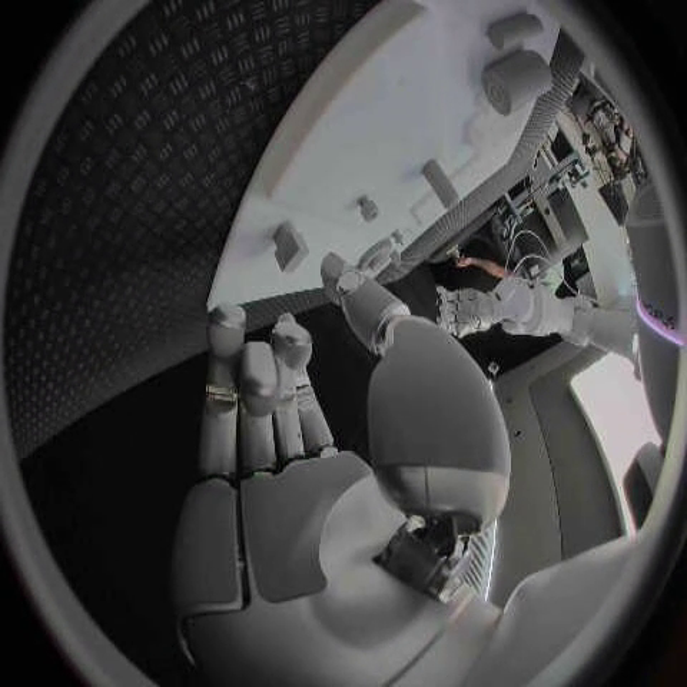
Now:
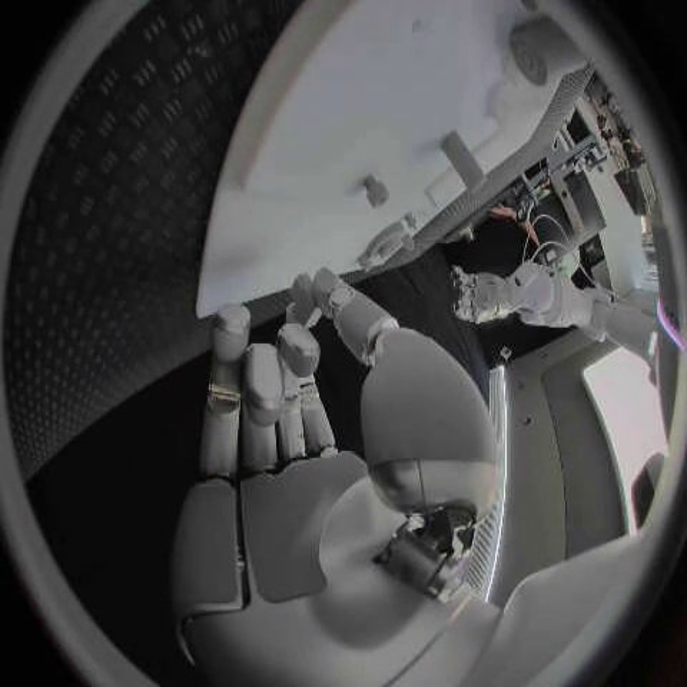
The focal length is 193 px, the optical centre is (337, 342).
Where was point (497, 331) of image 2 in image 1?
[483, 344]
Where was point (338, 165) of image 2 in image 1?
[340, 186]
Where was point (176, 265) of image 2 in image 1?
[199, 256]
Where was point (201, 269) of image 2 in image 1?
[218, 264]
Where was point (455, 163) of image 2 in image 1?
[435, 187]
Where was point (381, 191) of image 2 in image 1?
[373, 207]
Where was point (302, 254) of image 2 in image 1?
[302, 261]
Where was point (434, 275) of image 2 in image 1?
[421, 293]
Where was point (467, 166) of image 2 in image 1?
[445, 191]
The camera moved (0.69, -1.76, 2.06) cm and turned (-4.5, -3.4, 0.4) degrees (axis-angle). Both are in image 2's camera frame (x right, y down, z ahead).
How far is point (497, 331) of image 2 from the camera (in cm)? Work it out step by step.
Match in image 1: (483, 344)
Lens distortion: too large to triangulate
Estimated depth ≈ 259.8 cm
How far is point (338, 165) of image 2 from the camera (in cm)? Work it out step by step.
Match in image 1: (340, 186)
Lens distortion: too large to triangulate
Estimated depth ≈ 8.0 cm
